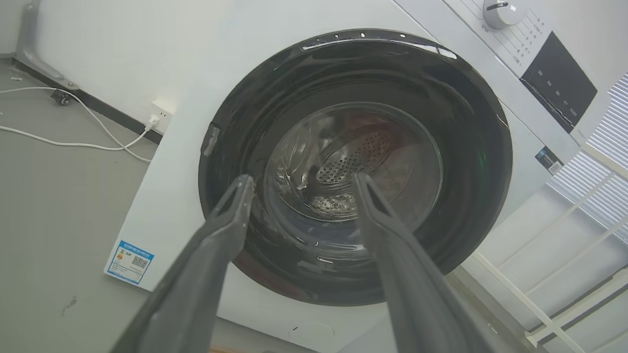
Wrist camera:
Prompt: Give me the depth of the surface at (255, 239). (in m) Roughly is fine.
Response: 0.47 metres

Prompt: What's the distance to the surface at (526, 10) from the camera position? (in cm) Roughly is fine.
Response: 34 centimetres

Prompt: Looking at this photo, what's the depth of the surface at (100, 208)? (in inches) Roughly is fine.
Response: 26 inches

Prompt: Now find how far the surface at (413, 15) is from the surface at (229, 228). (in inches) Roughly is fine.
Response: 15 inches

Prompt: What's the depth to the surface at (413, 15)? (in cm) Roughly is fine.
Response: 34 centimetres

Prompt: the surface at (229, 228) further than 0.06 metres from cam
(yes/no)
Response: yes

